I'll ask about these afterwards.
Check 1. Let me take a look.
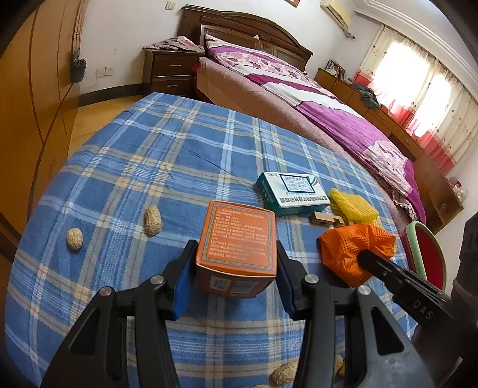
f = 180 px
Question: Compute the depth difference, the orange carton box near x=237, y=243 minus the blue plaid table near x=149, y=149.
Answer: -10.1cm

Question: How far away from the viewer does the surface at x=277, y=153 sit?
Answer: 28.2cm

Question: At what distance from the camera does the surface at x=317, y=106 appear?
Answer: 87.6cm

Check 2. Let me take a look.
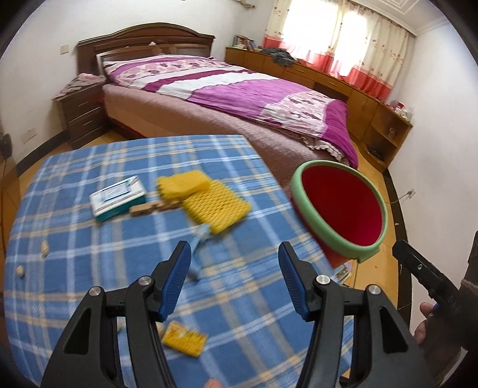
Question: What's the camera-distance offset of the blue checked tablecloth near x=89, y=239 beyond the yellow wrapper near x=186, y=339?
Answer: 5.9cm

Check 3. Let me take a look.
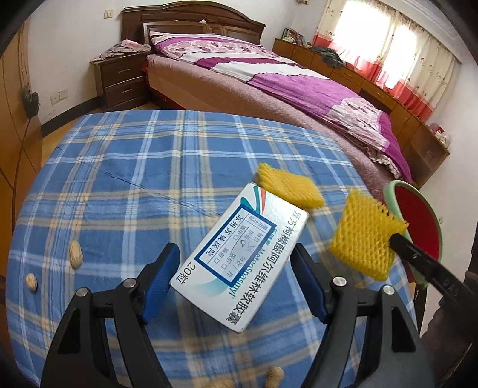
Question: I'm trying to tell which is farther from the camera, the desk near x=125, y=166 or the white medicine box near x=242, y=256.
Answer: The desk

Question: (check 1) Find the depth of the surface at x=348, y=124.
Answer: 98.8cm

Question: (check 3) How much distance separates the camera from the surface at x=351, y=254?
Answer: 14.7cm

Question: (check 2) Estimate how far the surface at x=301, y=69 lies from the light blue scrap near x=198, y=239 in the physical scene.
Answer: 314.2cm

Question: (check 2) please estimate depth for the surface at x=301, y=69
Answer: 229.8cm

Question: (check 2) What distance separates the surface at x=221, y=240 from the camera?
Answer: 25.1cm

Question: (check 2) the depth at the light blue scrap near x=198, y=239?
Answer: 22.7cm

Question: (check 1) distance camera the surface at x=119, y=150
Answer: 18.4cm

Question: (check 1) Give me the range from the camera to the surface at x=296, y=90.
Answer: 107.6cm

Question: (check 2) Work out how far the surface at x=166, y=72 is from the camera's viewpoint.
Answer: 132.3cm

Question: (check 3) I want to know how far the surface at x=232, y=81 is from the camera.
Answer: 81.3cm

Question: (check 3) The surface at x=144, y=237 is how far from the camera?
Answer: 15.5cm

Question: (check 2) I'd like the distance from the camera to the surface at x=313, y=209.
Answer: 28.4cm

